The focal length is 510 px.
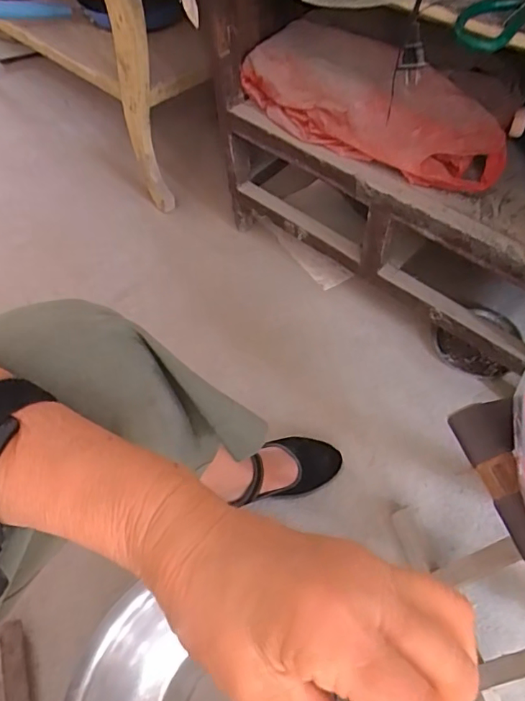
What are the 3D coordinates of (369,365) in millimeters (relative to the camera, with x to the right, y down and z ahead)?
(174, 24, 828)

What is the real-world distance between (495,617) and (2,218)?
3.808 ft

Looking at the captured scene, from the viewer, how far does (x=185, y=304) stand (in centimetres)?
88.8

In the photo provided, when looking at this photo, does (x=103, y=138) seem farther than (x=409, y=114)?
Yes

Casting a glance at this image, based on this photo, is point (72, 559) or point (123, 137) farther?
point (123, 137)

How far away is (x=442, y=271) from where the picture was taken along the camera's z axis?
36.37 inches

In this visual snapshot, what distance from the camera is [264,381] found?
2.681 ft

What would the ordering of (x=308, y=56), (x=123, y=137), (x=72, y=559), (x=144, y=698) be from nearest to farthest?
(x=144, y=698) → (x=72, y=559) → (x=308, y=56) → (x=123, y=137)

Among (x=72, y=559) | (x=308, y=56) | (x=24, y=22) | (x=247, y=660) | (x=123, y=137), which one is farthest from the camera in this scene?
(x=123, y=137)

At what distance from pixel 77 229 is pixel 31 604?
711mm

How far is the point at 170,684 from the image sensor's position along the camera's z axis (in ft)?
1.93

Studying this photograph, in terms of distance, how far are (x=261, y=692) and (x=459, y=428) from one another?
32.8cm

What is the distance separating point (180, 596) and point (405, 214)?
1.982 ft

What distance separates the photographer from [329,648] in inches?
6.22

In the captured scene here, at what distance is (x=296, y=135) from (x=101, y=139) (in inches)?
24.25

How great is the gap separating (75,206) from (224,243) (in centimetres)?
36.6

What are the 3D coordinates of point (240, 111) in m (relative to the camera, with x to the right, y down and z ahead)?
(-0.035, -0.377, 0.804)

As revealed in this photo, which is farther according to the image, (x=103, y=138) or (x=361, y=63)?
(x=103, y=138)

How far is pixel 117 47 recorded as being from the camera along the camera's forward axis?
0.82 meters

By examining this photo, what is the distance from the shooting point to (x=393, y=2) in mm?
511

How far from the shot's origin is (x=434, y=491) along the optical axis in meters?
0.72

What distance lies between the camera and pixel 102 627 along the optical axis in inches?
20.87

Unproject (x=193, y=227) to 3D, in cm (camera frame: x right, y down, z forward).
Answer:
(-13.9, -25.0, 103.2)
